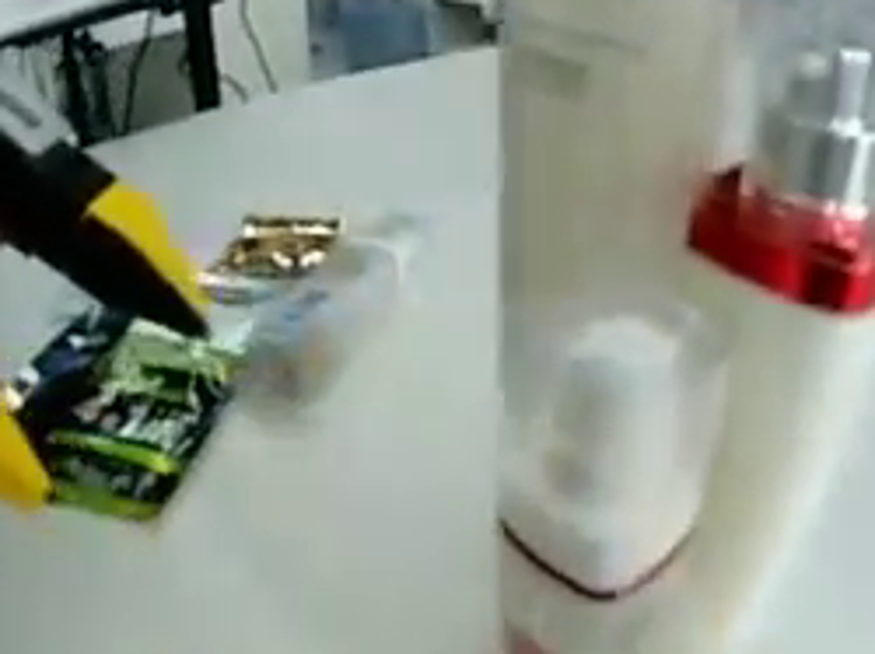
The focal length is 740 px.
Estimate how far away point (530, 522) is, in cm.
11.6
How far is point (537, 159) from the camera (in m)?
0.153
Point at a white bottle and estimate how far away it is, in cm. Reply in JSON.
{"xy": [610, 449], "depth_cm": 10.4}
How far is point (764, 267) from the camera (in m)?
0.114
